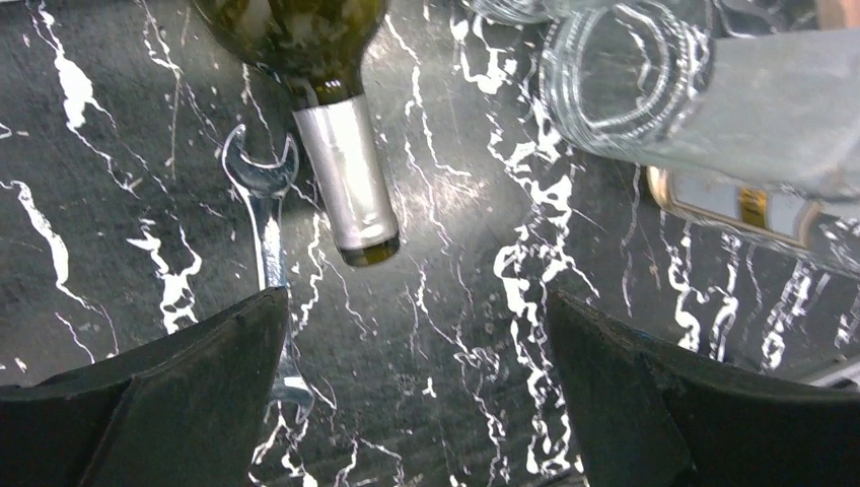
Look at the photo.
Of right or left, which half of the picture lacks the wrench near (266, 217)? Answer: right
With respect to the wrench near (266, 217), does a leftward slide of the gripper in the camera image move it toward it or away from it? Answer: toward it
